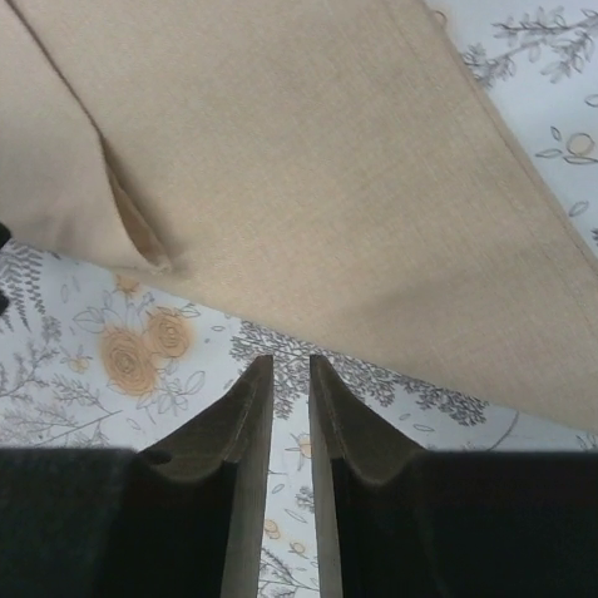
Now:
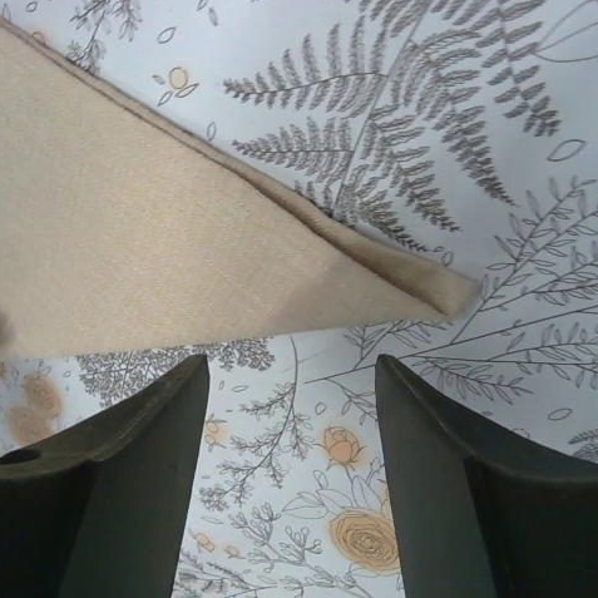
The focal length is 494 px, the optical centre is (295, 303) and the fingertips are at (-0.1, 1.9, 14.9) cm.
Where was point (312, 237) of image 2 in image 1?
out of view
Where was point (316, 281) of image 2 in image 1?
out of view
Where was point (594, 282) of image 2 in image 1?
out of view
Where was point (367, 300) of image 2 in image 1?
out of view
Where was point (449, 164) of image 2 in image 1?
out of view
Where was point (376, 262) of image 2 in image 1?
out of view
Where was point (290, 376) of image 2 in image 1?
[489, 442]
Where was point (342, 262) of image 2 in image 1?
out of view
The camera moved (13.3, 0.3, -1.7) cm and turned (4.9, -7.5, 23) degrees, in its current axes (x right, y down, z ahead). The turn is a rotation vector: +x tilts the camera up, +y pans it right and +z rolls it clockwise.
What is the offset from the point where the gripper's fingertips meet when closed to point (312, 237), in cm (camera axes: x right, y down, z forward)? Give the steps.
In image 1: out of view, so can't triangulate
Depth by eye: about 17.3 cm
Right of the camera = (x - centre x) * depth / focal length = (312 - 295) * 17.3 / 494 = 0.6 cm
Down from the camera = (y - centre y) * depth / focal length = (237 - 303) * 17.3 / 494 = -2.3 cm
Offset = (right, down, depth) - fingertips = (0.6, -2.3, 17.3) - (-0.1, 1.9, 14.9) = (0.7, -4.2, 2.4) cm
Between the fingers? no
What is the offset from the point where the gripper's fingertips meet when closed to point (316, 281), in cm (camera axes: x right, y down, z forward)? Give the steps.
In image 1: out of view, so can't triangulate
Depth by eye: about 17.8 cm
Right of the camera = (x - centre x) * depth / focal length = (316 - 295) * 17.8 / 494 = 0.8 cm
Down from the camera = (y - centre y) * depth / focal length = (281 - 303) * 17.8 / 494 = -0.8 cm
Offset = (right, down, depth) - fingertips = (0.8, -0.8, 17.8) - (-0.1, 1.9, 14.9) = (0.9, -2.7, 2.9) cm
Between the fingers? no
